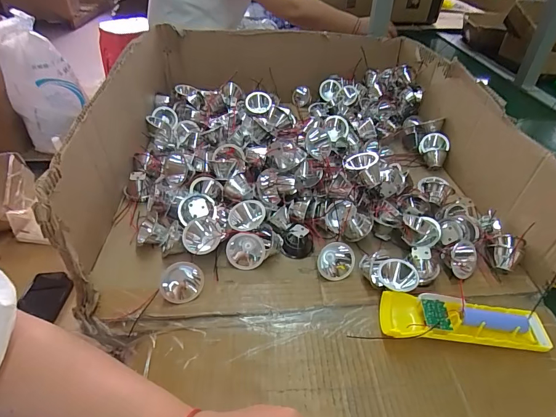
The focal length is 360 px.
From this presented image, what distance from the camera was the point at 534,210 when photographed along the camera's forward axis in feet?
1.253

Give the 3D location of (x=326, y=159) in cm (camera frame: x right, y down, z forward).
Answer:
(6.5, -6.4, 47.7)

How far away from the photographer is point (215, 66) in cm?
66.3

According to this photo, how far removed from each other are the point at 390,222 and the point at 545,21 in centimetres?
64.2

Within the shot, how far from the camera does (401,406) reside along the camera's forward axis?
0.301 m

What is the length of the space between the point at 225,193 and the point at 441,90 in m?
0.379

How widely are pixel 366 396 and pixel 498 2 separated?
56.60 inches

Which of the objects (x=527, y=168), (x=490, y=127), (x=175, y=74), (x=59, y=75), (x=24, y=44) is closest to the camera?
(x=527, y=168)

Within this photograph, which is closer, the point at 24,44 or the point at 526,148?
the point at 526,148

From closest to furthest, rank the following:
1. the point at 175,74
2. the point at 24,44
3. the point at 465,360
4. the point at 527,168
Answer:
the point at 465,360
the point at 527,168
the point at 175,74
the point at 24,44

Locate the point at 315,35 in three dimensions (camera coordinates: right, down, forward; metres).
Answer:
(0.070, -0.312, 0.655)

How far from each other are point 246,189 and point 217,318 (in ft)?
0.496

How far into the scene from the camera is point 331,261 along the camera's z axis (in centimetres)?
41.6

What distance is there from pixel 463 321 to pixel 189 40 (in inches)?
23.45

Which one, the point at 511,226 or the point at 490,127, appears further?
the point at 490,127

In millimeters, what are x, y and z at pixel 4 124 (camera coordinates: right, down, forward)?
(-937, -285, 1286)

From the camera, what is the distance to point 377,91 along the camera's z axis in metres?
0.628

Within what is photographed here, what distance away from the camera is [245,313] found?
0.369 m

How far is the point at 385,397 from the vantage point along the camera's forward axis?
1.012ft

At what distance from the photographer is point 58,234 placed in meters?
0.306

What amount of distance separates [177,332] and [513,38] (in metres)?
0.955

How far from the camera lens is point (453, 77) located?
0.521 metres

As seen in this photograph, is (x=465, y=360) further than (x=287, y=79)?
No
